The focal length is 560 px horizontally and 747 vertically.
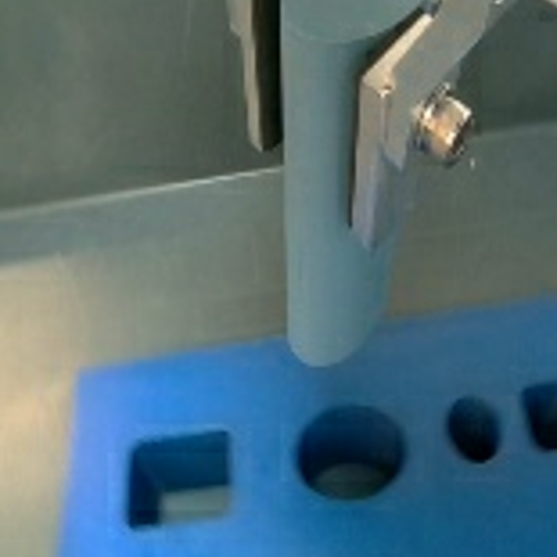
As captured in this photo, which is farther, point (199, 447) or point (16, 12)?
point (16, 12)

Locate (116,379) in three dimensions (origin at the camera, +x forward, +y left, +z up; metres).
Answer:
(0.254, 0.072, -0.034)

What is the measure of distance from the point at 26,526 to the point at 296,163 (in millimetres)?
222

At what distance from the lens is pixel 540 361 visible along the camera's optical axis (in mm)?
237

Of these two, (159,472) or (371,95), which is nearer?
(371,95)

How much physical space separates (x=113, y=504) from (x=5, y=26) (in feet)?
0.688

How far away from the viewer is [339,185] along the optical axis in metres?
0.137

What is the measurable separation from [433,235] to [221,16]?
15.6 centimetres

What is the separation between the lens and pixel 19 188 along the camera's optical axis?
0.368 metres

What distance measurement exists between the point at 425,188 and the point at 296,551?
20.2 cm

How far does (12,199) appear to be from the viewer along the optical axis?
37.2 centimetres

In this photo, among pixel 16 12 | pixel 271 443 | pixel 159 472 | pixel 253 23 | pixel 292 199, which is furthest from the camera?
pixel 16 12

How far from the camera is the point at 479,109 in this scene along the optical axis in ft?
1.171

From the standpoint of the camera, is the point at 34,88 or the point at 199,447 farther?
the point at 34,88

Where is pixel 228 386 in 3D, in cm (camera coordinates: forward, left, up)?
(24.7, 2.2, -3.5)

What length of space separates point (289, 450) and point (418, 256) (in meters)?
0.140

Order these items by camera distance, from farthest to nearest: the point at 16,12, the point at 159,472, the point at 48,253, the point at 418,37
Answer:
the point at 48,253 → the point at 16,12 → the point at 159,472 → the point at 418,37

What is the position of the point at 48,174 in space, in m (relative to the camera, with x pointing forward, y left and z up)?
(0.363, 0.147, 0.050)

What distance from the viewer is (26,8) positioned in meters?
0.309

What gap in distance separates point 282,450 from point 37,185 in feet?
0.753

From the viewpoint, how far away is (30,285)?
34.6cm

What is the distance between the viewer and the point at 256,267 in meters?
0.336

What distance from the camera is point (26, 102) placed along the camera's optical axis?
1.105 feet
